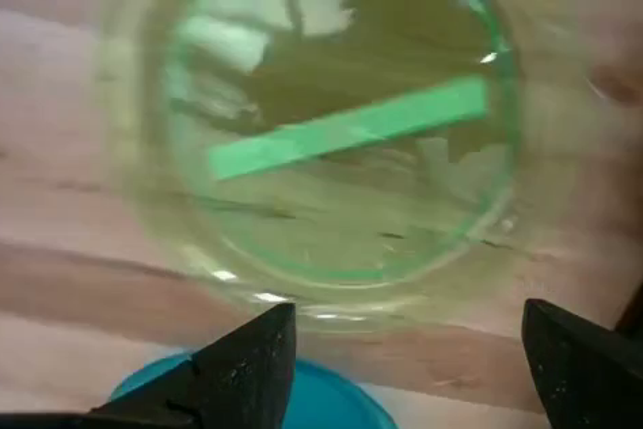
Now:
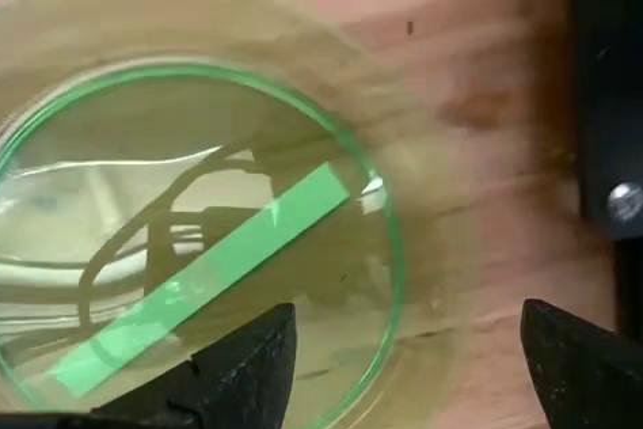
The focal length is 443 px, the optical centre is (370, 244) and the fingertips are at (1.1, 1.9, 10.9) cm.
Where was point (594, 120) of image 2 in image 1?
out of view
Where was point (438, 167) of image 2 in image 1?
[568, 118]
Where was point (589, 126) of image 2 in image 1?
out of view
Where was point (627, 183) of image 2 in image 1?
out of view
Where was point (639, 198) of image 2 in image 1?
out of view
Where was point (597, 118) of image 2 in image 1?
out of view
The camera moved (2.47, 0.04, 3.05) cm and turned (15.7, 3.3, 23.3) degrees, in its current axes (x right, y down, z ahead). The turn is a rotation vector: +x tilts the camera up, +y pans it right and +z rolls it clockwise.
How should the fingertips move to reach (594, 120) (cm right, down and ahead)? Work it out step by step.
Match in image 1: out of view, so can't triangulate
Depth by eye ≈ 12.9 cm
Right of the camera = (x − centre x) × depth ÷ focal length = (594 − 370) × 12.9 ÷ 443 = 6.5 cm
Down from the camera = (y − centre y) × depth ÷ focal length = (120 − 244) × 12.9 ÷ 443 = -3.6 cm
From the fingertips = (right, down, depth) − fingertips = (6.5, -3.6, 12.9) − (1.1, 1.9, 10.9) = (5.4, -5.5, 2.0) cm
Between the fingers? no
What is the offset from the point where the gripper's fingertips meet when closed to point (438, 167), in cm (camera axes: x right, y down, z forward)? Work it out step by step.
Match in image 1: (568, 118)
Lens distortion: small
Without the rotation = (568, 118) rotated by (-15.7, -3.3, -23.3) degrees = (491, 184)
Parallax in x = 491 − 438 = 53 px
Pixels from centre = 491 − 370 = 121 px
Depth = (focal length × move right − pixels from centre × move ahead) ÷ parallax = (443 × 2.47 − 121 × 3.05) ÷ 53 = (1094.21 − 369.05) ÷ 53 = 725.16 ÷ 53 = 13.7 cm
Right of the camera = (x − centre x) × depth ÷ focal length = (438 − 370) × 13.7 ÷ 443 = 2.1 cm
Down from the camera = (y − centre y) × depth ÷ focal length = (167 − 244) × 13.7 ÷ 443 = -2.4 cm
From the fingertips = (right, down, depth) − fingertips = (2.1, -2.4, 13.7) − (1.1, 1.9, 10.9) = (1.0, -4.3, 2.8) cm
Between the fingers? no
